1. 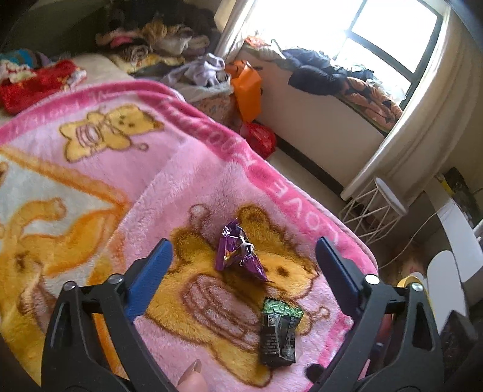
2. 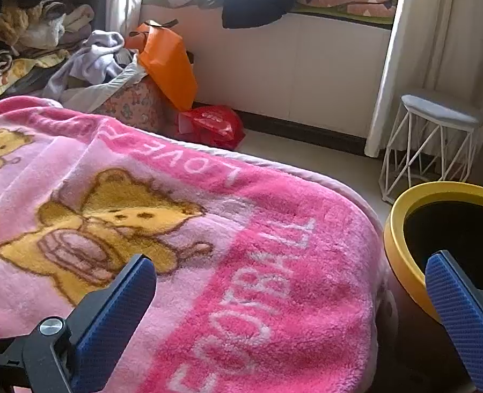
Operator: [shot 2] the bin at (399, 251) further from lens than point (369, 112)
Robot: No.
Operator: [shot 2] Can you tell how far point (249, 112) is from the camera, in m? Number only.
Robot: 1.705
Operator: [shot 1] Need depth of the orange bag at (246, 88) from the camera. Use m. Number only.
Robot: 1.143
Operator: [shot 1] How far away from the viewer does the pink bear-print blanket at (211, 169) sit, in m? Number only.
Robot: 0.270
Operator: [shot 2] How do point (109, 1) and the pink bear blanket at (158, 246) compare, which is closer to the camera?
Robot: pink bear blanket at (158, 246)
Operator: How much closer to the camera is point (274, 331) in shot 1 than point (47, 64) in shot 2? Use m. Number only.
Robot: 1.238
